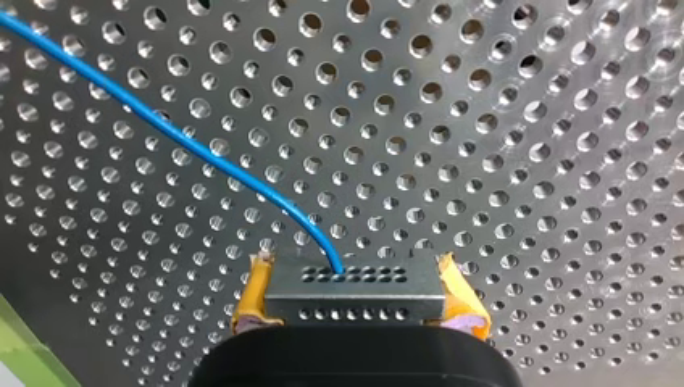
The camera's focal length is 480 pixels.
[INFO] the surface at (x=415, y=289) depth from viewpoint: 11 cm
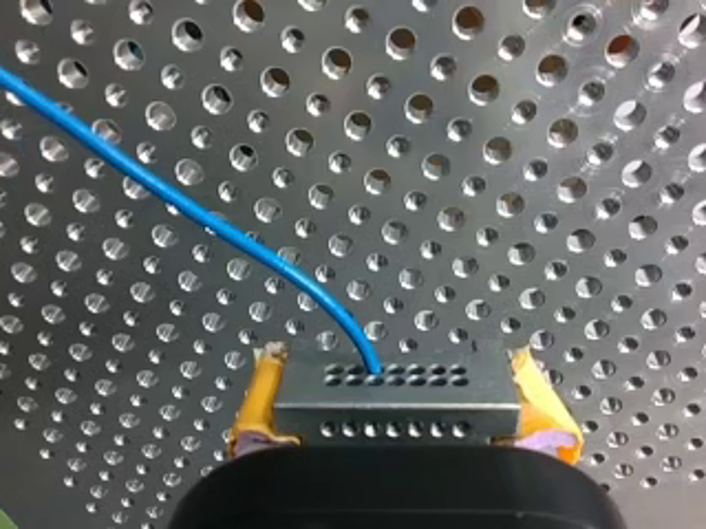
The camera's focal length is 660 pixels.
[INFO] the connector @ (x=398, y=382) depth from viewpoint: 11 cm
